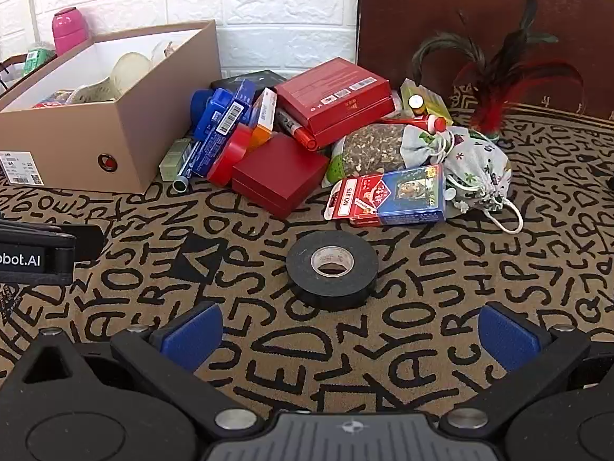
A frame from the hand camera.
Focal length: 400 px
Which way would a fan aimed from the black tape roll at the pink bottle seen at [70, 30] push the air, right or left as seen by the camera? left
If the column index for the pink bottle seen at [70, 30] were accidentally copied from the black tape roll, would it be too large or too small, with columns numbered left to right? too large
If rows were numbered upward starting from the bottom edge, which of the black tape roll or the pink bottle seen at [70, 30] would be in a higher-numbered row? the pink bottle
